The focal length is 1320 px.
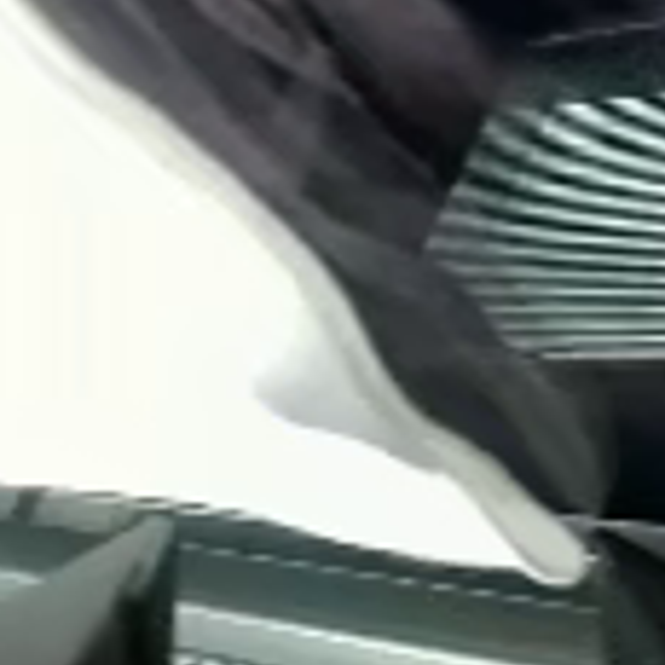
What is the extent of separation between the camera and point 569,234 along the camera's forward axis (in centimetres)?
13.5

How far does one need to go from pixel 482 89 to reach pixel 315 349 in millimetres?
46

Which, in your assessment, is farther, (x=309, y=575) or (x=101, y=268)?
(x=309, y=575)

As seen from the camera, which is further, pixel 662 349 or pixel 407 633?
pixel 407 633

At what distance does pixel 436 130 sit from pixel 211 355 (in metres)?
0.056

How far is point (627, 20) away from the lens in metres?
0.115

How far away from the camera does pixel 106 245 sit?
164 millimetres

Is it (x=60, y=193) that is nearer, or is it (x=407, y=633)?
(x=60, y=193)

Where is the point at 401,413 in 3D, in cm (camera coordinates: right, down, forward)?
(0.9, 1.0, 16.7)

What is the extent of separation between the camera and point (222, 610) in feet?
0.869

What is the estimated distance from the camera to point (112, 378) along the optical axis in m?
0.193

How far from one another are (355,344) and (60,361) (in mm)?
57

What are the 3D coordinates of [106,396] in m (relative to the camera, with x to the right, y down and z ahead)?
(-0.034, 0.010, 0.198)

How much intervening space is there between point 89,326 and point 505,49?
0.081 metres

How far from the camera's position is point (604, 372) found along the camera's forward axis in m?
0.151

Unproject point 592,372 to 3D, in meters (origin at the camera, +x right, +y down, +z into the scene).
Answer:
(0.030, 0.005, 0.152)

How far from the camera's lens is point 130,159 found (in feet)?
0.481

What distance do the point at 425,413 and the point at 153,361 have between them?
4.0 centimetres

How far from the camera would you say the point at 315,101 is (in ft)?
0.439

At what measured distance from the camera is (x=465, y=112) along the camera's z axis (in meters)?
0.133

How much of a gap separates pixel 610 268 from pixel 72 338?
0.083m
